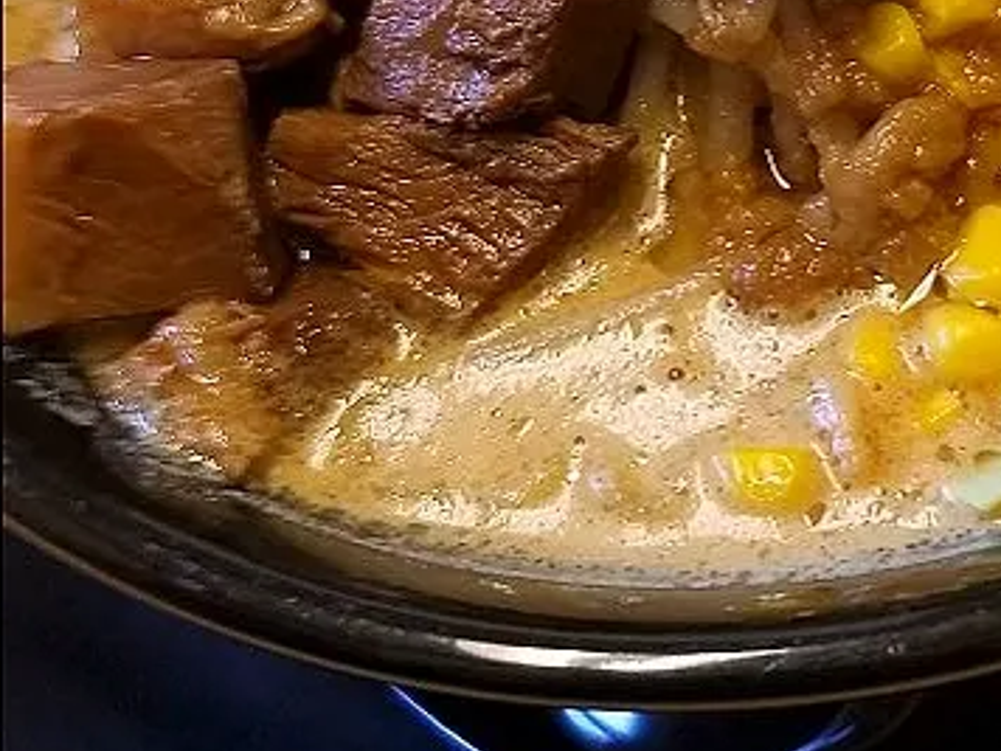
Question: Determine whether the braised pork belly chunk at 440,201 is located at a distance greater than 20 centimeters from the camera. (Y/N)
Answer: Y

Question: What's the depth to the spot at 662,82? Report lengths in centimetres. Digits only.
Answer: 39.1

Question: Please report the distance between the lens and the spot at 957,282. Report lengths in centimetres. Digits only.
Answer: 38.1

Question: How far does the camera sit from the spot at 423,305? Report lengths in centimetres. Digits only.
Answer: 37.8

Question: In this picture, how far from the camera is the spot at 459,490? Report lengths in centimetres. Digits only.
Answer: 37.0

